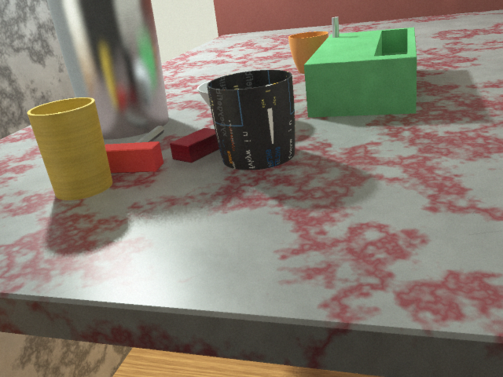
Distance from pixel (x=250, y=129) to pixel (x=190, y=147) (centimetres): 7.1
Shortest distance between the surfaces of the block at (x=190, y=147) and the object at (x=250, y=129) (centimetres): 1.4
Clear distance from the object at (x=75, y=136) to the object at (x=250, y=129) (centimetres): 9.0
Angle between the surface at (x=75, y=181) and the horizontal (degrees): 88
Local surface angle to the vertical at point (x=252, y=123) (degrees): 2
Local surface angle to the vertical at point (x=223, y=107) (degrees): 1
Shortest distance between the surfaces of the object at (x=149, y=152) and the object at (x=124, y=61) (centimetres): 8.6
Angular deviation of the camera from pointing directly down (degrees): 66
